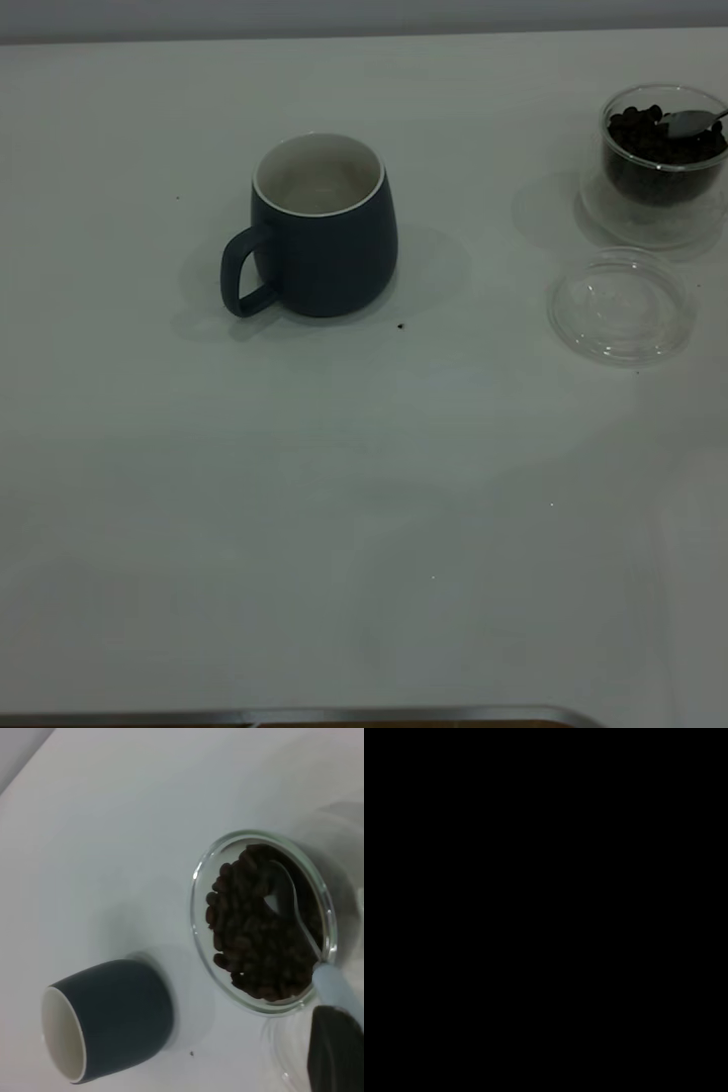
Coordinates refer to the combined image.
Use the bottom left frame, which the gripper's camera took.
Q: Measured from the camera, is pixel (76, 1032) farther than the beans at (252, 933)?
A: yes
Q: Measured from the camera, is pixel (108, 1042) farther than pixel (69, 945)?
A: no
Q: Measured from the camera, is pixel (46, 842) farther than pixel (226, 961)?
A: yes
